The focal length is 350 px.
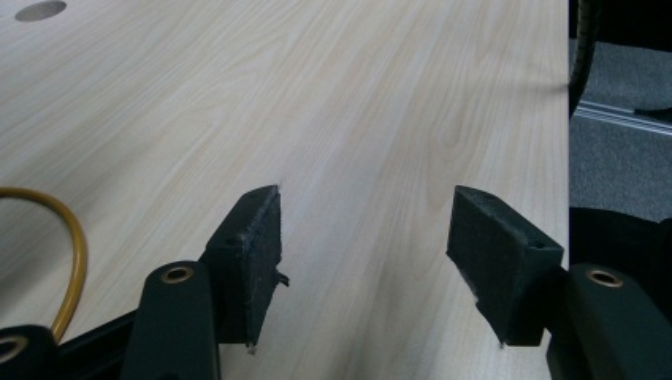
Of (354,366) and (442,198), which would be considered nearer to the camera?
(354,366)

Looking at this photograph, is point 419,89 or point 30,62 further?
point 30,62

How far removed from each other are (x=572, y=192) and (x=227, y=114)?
1024mm

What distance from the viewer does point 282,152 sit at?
225 millimetres

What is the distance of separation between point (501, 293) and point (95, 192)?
8.98 inches

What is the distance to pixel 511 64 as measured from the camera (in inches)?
10.87

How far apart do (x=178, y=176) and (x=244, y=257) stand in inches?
6.49

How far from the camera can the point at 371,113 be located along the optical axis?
0.803 ft

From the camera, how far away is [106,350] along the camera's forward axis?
0.062 m

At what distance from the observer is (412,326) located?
0.156 m

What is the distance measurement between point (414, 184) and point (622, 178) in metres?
1.089

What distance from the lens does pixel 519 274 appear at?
0.073 metres

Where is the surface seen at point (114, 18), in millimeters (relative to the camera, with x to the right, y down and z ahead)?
(-224, -174, 345)

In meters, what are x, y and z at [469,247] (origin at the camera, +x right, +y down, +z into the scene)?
(0.036, 0.016, 0.093)

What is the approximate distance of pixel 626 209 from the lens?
2.988 feet

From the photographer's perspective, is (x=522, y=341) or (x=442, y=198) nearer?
(x=522, y=341)

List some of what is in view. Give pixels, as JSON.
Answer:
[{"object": "yellow ring", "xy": [78, 244]}]

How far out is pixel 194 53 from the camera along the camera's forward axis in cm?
30.1
